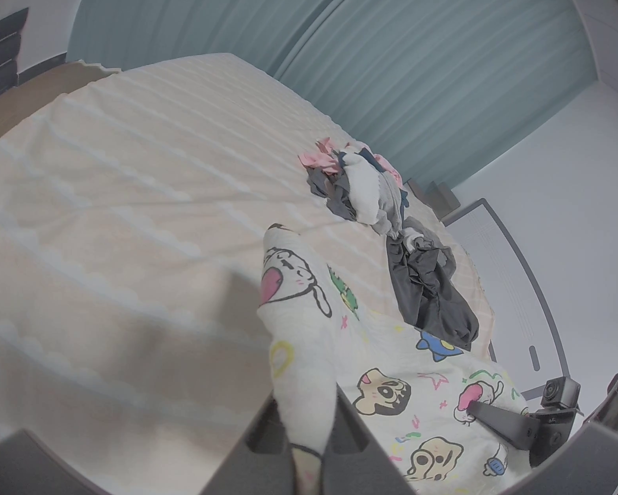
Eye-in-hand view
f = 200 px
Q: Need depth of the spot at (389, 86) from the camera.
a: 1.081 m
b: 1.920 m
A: a
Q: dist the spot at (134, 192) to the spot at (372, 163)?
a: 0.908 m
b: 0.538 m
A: b
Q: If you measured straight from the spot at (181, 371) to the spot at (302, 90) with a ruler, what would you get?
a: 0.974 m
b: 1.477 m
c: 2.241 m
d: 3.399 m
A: b
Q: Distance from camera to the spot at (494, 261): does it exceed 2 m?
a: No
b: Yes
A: a
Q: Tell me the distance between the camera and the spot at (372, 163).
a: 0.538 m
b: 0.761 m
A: a
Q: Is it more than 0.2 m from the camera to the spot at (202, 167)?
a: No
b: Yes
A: b
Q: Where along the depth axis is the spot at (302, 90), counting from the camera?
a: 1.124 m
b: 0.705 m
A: a
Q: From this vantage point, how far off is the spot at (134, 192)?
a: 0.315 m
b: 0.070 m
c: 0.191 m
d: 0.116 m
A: c
